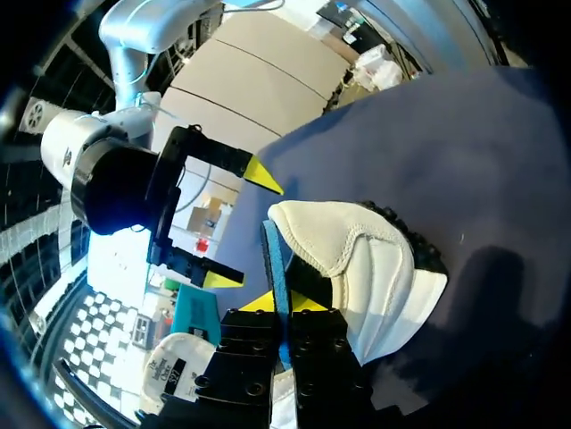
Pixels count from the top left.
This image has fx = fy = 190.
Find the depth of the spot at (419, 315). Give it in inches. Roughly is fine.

Maybe 4 in.

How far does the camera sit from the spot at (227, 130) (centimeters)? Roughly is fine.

The depth is 185 cm.

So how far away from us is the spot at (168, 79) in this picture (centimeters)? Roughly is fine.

Its depth is about 320 cm.

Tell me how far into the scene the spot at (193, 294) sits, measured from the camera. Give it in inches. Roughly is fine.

That's 23 in.

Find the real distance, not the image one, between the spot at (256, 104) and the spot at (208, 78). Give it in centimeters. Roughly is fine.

The distance is about 66 cm.

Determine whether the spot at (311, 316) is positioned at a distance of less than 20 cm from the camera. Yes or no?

Yes.

